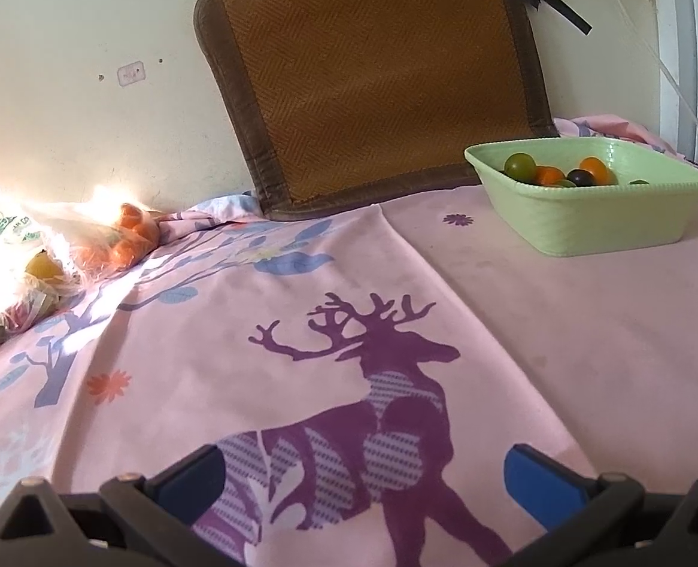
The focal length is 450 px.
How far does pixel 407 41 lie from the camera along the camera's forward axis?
46.7cm

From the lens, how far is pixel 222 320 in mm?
289

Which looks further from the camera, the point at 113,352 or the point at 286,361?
the point at 113,352

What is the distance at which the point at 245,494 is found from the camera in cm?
16.1

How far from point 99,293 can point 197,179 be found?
0.198 meters

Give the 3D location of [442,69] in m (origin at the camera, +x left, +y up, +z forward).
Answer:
(-0.106, 0.259, 0.482)

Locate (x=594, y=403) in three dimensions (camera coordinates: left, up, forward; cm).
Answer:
(-10.7, -5.0, 16.8)

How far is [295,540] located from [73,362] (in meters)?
0.233

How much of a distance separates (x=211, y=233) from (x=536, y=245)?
343 mm

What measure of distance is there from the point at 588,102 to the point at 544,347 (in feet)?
1.696

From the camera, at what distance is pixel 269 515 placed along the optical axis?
15.1 centimetres

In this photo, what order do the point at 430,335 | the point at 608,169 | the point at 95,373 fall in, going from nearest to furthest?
the point at 430,335
the point at 95,373
the point at 608,169

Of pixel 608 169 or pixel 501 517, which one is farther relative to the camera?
pixel 608 169

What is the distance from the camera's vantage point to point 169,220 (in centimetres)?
51.1

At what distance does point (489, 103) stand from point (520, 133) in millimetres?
59

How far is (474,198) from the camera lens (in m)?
0.406

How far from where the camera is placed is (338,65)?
0.472 meters

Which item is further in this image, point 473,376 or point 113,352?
point 113,352

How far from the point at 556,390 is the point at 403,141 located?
0.403 metres

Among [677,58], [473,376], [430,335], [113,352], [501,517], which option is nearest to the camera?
[501,517]

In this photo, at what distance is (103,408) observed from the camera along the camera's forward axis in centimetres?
22.8

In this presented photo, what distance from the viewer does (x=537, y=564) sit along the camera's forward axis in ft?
0.183

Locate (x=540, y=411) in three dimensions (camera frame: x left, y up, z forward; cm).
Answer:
(-7.9, -5.1, 16.7)
